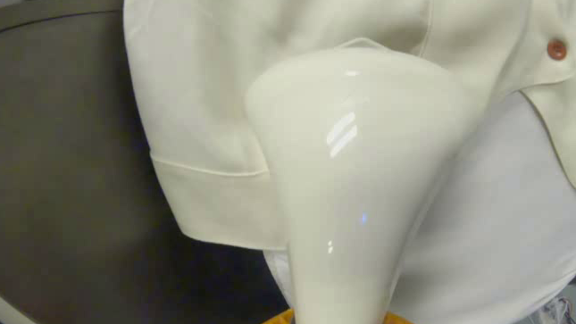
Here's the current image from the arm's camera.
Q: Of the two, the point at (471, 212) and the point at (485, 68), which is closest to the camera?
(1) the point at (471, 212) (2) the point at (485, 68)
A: (2)
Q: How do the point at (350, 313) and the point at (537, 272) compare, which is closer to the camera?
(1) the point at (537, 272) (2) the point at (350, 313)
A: (2)
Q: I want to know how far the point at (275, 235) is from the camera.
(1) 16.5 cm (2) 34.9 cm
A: (1)
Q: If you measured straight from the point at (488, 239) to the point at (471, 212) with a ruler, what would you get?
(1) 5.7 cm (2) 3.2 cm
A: (2)
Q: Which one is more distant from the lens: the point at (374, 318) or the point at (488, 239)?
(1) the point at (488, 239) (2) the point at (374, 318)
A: (1)
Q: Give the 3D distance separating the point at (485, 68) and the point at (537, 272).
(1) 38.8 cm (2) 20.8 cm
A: (2)
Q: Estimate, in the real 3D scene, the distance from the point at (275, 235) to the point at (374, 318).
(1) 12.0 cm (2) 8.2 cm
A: (2)
